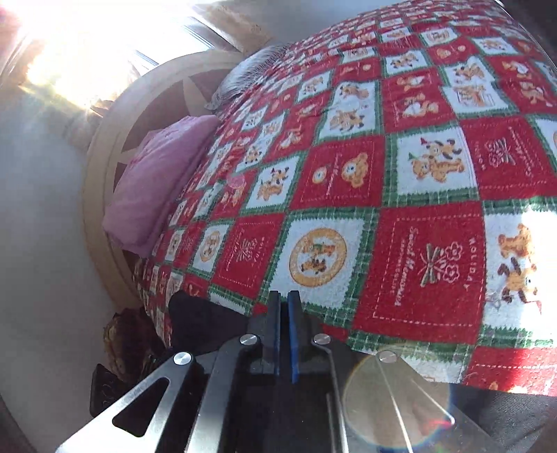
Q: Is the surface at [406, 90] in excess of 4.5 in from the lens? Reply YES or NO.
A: YES
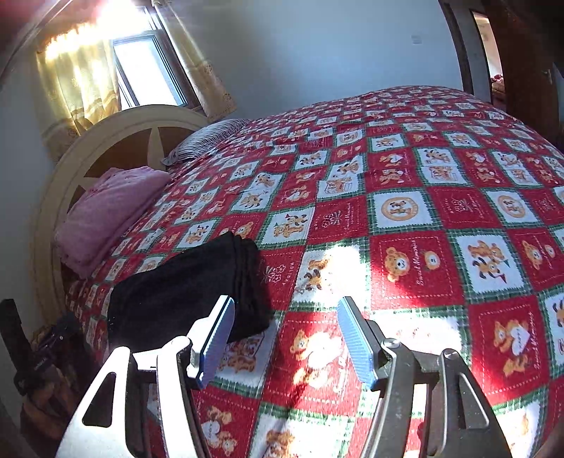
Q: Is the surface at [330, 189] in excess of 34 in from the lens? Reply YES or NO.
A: NO
